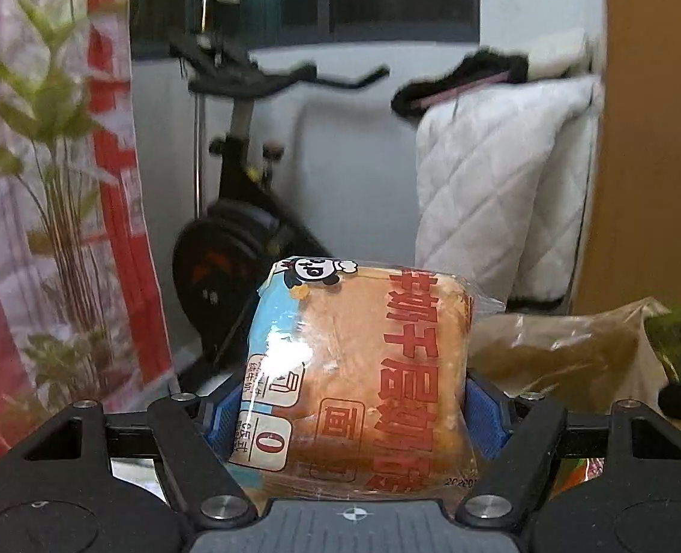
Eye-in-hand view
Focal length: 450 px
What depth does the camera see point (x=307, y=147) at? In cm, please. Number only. 130.2
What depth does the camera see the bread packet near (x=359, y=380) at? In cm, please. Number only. 12.7
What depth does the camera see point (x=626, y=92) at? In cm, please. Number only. 40.9
